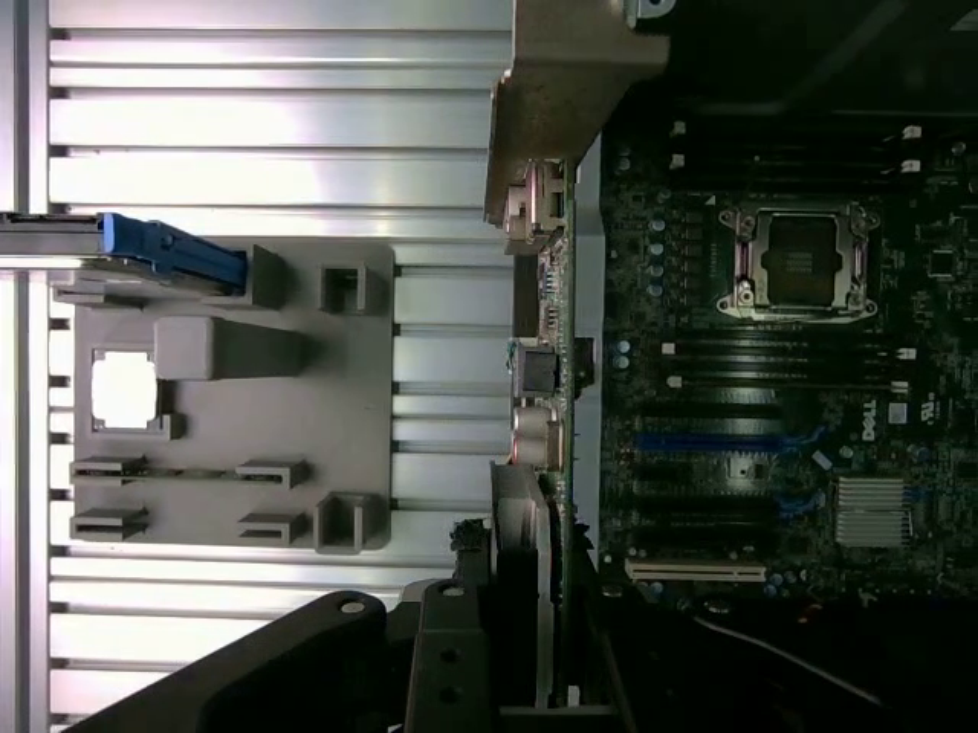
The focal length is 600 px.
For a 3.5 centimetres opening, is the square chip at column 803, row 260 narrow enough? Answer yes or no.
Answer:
No
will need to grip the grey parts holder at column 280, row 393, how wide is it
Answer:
21.5 centimetres
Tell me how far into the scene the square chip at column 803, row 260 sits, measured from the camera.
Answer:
37.9 centimetres
